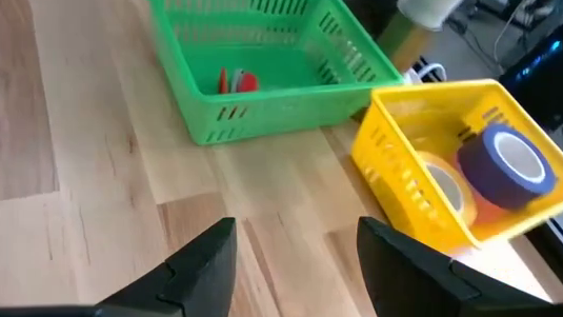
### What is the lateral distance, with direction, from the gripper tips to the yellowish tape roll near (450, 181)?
For the yellowish tape roll near (450, 181): 11.6 cm to the right.

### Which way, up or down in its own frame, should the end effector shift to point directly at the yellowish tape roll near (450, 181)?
In the end effector's frame, pointing straight at the yellowish tape roll near (450, 181) requires the gripper to move down.

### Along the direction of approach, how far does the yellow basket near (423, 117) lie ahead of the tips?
Looks like 17.3 cm.

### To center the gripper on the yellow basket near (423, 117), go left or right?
Right, that's it.

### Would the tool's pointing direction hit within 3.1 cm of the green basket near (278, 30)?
No.

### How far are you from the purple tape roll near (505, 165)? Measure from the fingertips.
I estimate 19.3 cm.

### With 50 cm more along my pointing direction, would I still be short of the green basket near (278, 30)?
No.

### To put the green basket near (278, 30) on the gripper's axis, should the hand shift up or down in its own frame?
For pointing at the green basket near (278, 30), the required vertical shift in the end effector's frame is up.

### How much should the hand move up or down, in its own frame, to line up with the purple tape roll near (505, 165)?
The up/down move of the end effector in its own frame that lines it up with the purple tape roll near (505, 165) is 2.1 cm down.

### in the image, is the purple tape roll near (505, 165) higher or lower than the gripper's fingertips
In the image, the purple tape roll near (505, 165) appears higher than the gripper's fingertips.

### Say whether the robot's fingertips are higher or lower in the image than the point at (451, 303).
In the image, the robot's fingertips appear higher than the point at (451, 303).

